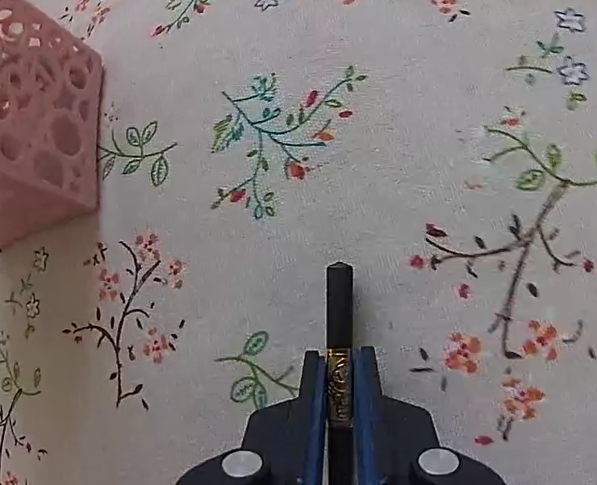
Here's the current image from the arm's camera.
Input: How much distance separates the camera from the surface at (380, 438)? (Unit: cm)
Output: 8.3 centimetres.
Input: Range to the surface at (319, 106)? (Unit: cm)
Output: 14.5 centimetres.
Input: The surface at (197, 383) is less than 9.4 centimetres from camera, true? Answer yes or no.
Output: No.
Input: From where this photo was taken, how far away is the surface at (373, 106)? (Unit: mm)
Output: 139 millimetres.
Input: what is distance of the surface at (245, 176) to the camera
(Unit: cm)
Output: 14.9 centimetres.
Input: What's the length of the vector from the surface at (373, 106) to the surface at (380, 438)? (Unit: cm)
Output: 9.3 centimetres.
